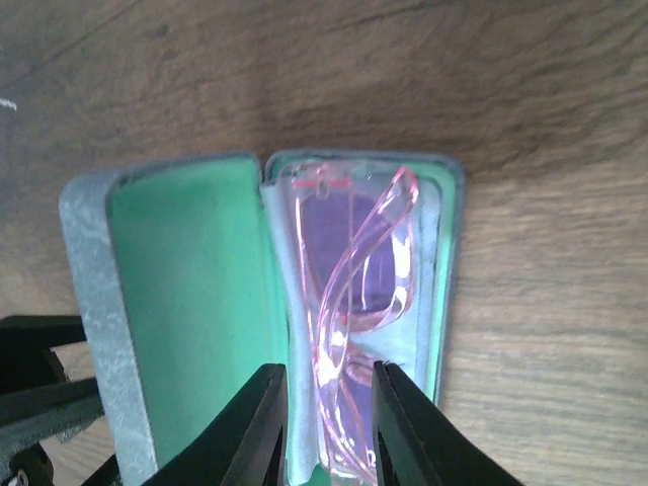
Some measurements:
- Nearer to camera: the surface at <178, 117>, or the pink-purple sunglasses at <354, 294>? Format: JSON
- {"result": "pink-purple sunglasses at <354, 294>"}
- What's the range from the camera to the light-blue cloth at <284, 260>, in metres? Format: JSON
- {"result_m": 0.141}
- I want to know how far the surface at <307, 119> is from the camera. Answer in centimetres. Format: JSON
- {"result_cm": 14.5}
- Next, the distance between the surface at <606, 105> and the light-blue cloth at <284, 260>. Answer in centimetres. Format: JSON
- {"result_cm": 10.7}
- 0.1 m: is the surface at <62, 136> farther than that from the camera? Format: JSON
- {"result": true}
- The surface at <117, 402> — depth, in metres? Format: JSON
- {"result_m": 0.099}
